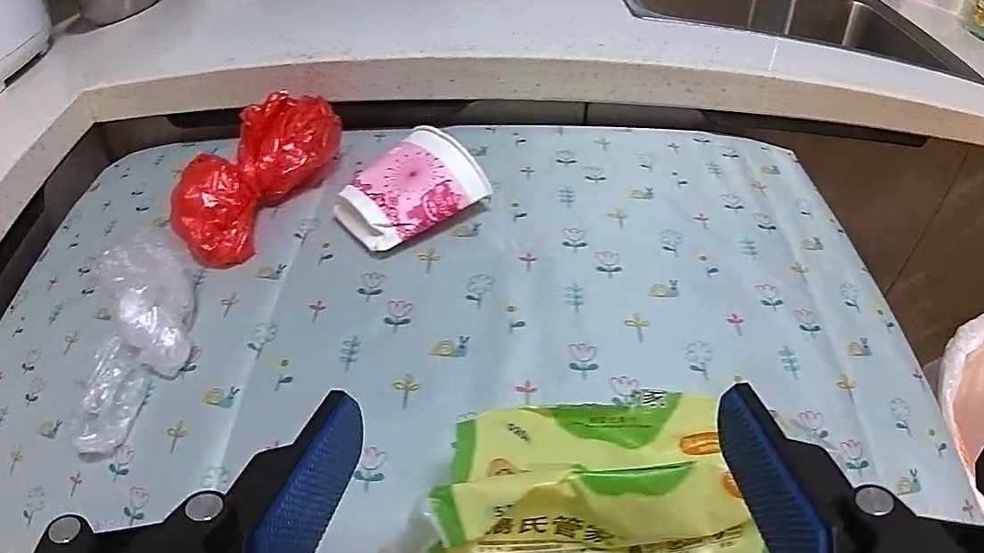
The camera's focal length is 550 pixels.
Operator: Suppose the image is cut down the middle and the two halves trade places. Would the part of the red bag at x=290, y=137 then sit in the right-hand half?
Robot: Yes.
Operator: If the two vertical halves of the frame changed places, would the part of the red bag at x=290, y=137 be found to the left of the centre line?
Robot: No.
